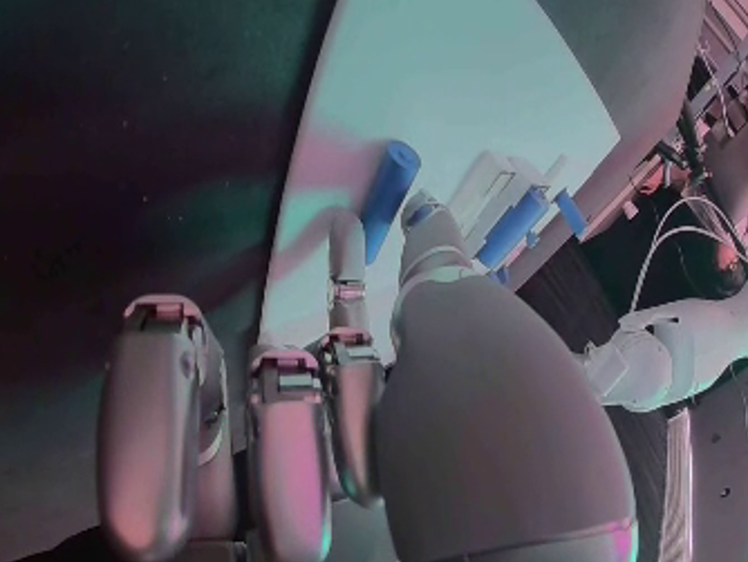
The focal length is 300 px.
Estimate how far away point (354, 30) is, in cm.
6.8
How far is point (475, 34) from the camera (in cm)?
8.8
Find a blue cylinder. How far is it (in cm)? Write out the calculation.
Location: (520, 216)
Opposite edges: (482, 260), (542, 194)
Span in pixels = √((542 - 482)² + (260 - 194)²) = 89 px
Actual span ≈ 5.8 cm
Distance = focal length × actual span / span in pixels = 300 × 5.8 / 89 = 19.6 cm
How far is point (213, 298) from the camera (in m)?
0.12
